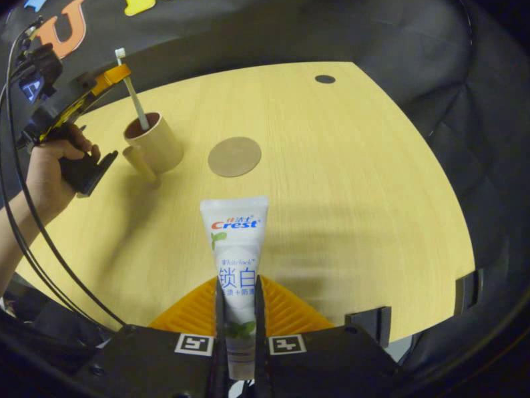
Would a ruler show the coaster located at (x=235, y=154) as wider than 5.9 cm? yes
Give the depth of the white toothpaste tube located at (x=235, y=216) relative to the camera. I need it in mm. 141 mm
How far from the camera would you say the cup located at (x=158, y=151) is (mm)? 348 mm
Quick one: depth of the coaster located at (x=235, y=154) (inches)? 14.7 in
